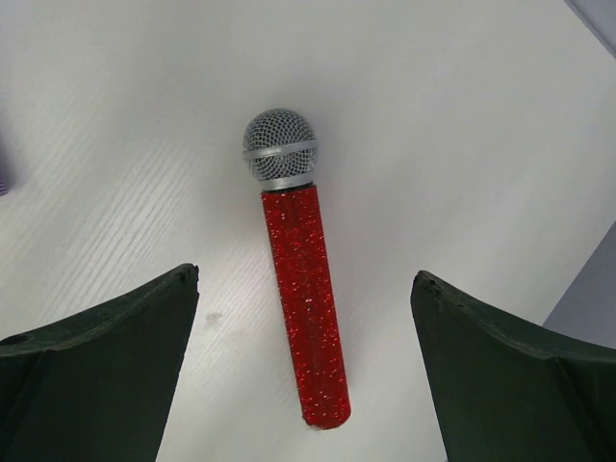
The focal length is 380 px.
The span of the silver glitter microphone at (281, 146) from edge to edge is 5 centimeters.
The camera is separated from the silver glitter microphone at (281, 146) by 23 centimeters.
